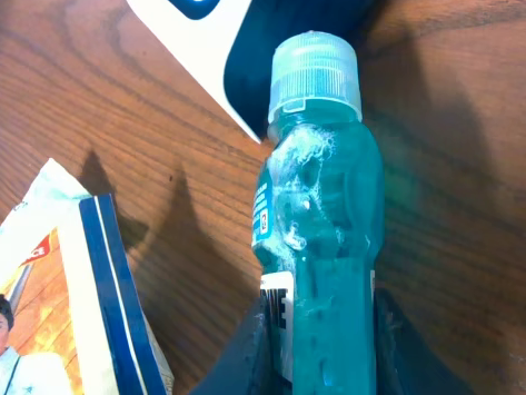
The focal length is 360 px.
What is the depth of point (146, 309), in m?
0.187
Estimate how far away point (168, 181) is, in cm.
20.1
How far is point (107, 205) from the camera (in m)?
0.165
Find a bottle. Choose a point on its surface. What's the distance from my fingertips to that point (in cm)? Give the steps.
Where the fingertips would meet: pixel (309, 325), depth ≈ 9.5 cm
Bottle: pixel (317, 218), depth ≈ 7.6 cm
Forward = object depth - fingertip depth = 7.6 - 9.5 = -1.9 cm
Right of the fingertips ≈ 0.2 cm
Down from the fingertips ≈ -2.9 cm
Straight-line distance = √(forward² + right² + down²) = √((-1.9)² + 0.2² + (-2.9)²) = 3.5 cm
